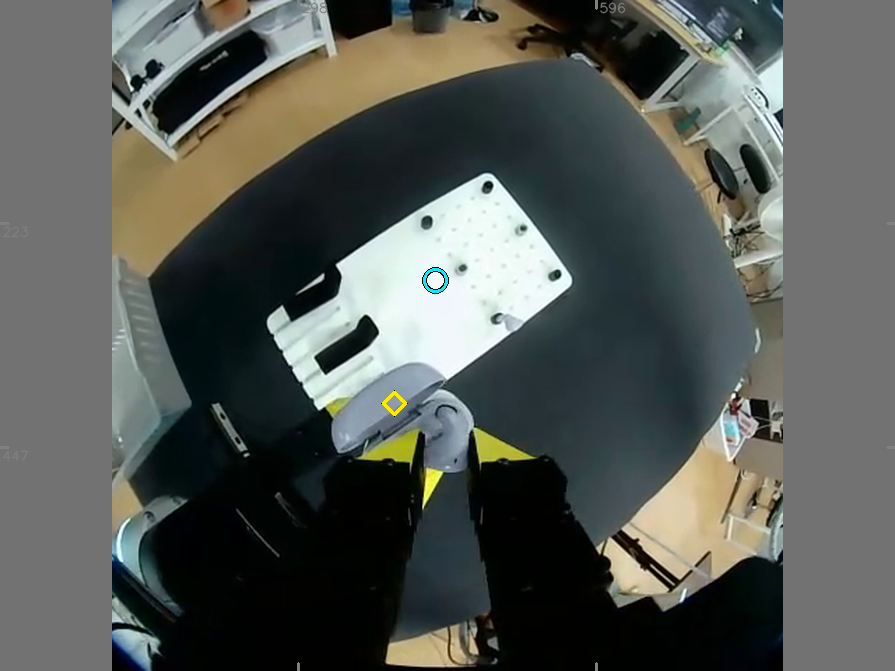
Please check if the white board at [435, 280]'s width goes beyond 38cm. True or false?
false
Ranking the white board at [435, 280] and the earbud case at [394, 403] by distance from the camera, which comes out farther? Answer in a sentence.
Looking at the white board at [435, 280] and the earbud case at [394, 403], the one further back is the white board.
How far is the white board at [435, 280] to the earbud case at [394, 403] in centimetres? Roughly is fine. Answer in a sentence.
In the real scene, the white board at [435, 280] and the earbud case at [394, 403] are separated by 21cm, point to point.
